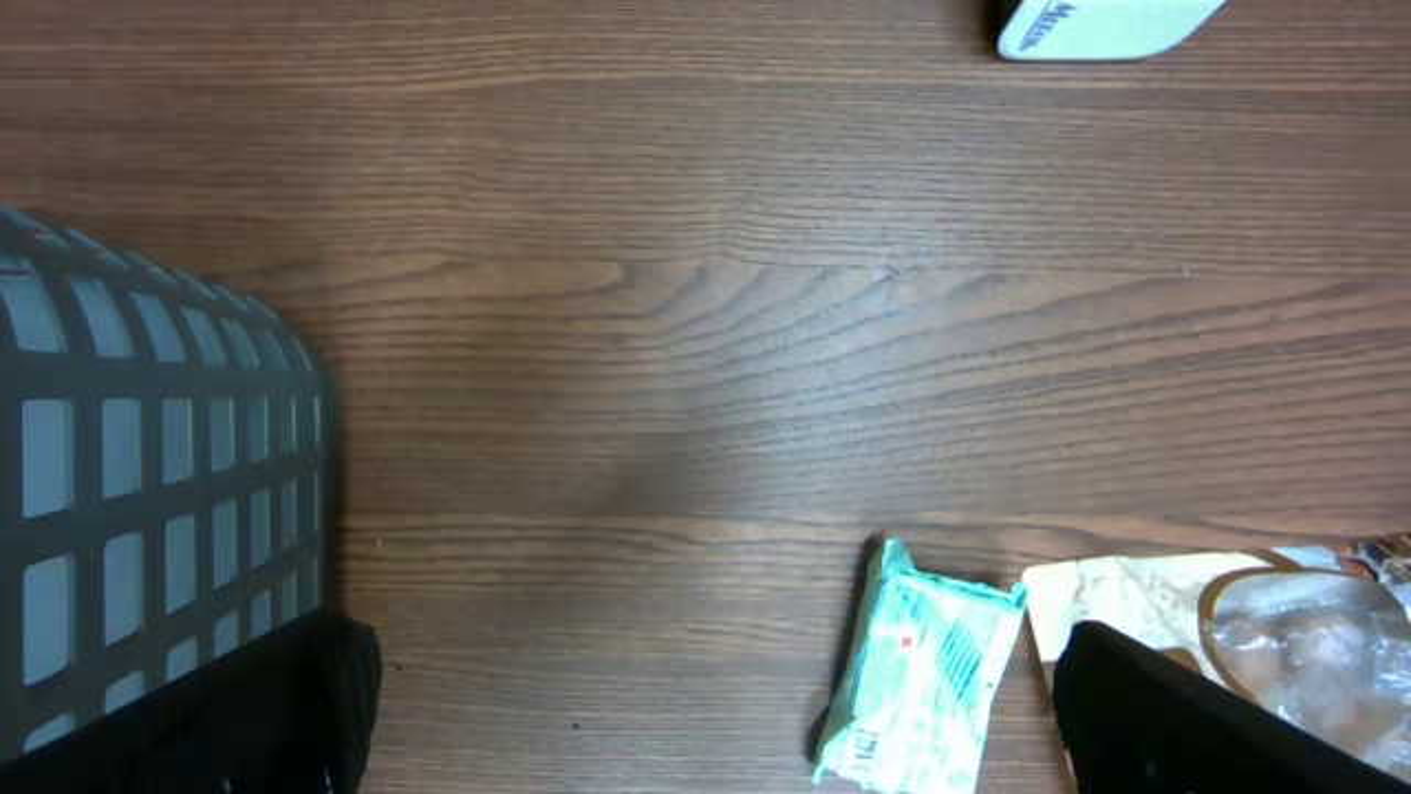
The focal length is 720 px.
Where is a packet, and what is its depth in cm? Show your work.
Location: (938, 625)
Edges: (849, 659), (991, 699)
Size in the image = √((991 - 849)² + (699 - 659)²) = 148 px
Actual size ≈ 6.7 cm
Depth = focal length × actual size / size in the image = 720 × 6.7 / 148 = 32.6 cm
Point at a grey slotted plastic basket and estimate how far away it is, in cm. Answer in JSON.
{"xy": [168, 428], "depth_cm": 19.6}
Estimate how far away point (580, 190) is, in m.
0.343
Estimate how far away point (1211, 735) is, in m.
0.067
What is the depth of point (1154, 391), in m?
0.356
